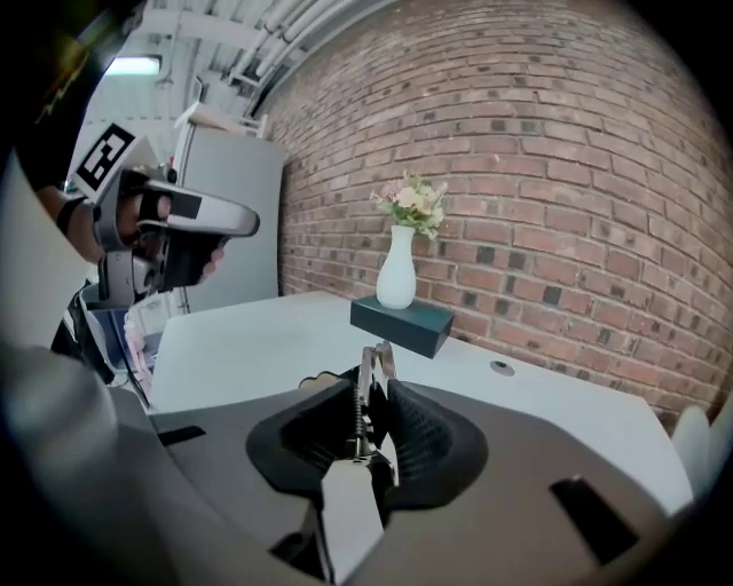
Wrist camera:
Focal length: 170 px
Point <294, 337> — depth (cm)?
Close to 40 cm.
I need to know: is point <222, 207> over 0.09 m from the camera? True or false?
true
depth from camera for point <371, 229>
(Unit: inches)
Depth: 23 in.
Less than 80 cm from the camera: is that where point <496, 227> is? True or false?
true
